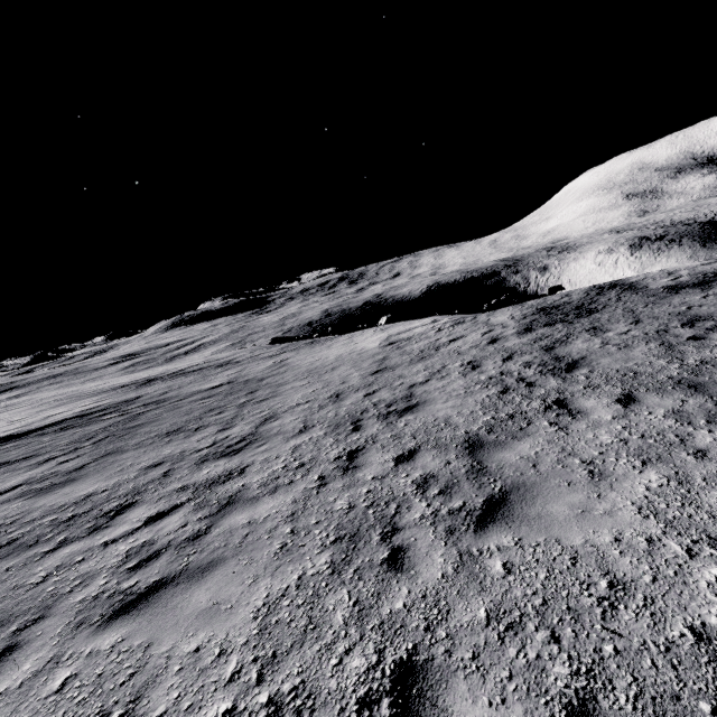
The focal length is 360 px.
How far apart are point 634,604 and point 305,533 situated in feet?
11.2

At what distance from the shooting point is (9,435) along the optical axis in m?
14.5

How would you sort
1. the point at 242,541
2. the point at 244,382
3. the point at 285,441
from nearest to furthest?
the point at 242,541, the point at 285,441, the point at 244,382

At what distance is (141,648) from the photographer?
3.37m

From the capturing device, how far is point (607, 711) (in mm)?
2244

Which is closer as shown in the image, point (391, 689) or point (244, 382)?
point (391, 689)

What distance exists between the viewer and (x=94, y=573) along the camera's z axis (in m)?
4.65

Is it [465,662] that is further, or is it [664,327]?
[664,327]

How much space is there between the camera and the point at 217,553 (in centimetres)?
455

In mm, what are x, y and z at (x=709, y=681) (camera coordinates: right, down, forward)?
(2246, 2067, 2293)

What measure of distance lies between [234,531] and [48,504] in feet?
15.8

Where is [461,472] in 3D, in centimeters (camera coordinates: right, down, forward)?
(153, 170, 536)

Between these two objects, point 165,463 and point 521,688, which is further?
point 165,463

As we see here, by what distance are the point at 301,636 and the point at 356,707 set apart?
2.62 ft

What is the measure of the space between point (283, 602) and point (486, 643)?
6.33 ft

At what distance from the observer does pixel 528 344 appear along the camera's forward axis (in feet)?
37.2

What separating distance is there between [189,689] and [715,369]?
30.7ft

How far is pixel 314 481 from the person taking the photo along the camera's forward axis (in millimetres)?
5906

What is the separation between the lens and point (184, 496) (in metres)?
6.34

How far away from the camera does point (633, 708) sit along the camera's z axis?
2.23 metres

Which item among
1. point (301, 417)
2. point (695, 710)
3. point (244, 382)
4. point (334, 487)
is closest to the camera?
point (695, 710)

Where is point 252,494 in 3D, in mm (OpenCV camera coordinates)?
(-1740, 2237, 5891)

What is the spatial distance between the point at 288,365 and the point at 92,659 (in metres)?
14.5
